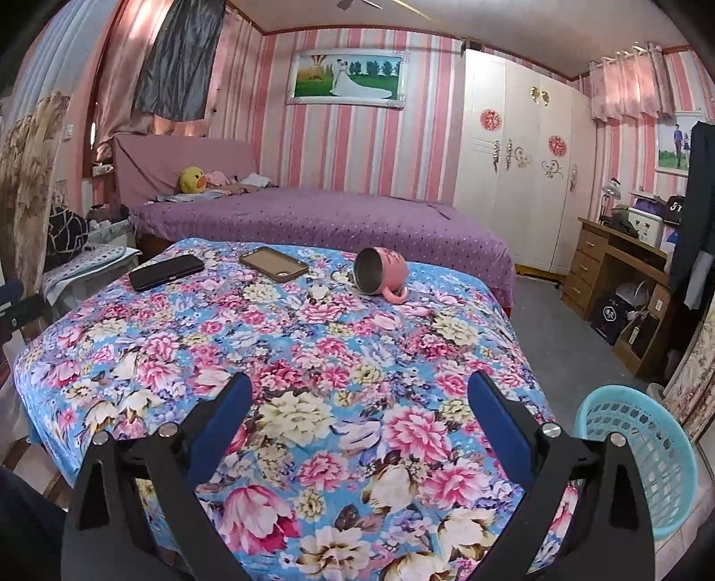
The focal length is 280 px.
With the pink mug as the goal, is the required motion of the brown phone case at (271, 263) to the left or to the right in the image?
Right
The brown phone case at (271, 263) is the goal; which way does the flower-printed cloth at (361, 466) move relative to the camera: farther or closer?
Farther
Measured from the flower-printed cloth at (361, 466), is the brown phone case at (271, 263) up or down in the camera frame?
Up
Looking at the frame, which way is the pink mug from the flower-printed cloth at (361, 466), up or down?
Up
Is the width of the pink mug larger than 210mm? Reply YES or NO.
NO
